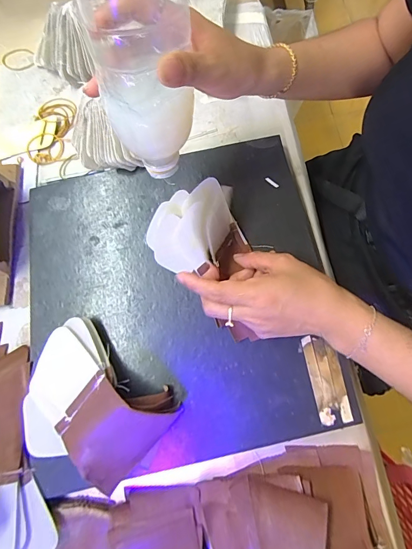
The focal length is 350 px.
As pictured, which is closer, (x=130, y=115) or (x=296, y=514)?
(x=130, y=115)

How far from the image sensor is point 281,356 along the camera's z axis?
36.9 centimetres

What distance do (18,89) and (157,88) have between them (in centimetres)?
36.0

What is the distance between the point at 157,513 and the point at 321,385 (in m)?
0.18

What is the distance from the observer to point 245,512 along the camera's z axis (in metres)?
0.36

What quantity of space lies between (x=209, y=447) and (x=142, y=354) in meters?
0.10

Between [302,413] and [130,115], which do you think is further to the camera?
[302,413]

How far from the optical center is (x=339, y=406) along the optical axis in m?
0.36

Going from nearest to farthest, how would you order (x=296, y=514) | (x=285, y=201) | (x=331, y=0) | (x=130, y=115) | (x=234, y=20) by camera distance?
(x=130, y=115) → (x=296, y=514) → (x=285, y=201) → (x=234, y=20) → (x=331, y=0)

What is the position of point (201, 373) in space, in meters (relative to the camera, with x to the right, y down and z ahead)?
(-0.002, 0.084, 0.375)

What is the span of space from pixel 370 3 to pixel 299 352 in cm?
161.8

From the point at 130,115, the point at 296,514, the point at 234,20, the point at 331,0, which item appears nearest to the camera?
the point at 130,115

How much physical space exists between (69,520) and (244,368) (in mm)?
200

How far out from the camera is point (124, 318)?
1.273ft

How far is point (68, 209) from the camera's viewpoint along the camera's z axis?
401 millimetres

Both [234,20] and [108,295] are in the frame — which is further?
[234,20]

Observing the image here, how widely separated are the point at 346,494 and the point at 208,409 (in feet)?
0.46

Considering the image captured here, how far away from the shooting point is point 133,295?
1.274ft

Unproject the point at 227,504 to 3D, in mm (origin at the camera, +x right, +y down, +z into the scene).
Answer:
(22, 187, 368)

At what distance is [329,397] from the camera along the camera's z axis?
36.4 cm

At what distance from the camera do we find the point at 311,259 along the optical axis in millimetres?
379

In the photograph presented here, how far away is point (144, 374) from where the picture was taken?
15.05 inches

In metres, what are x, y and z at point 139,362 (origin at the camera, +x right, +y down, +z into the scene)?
(-0.063, 0.075, 0.384)
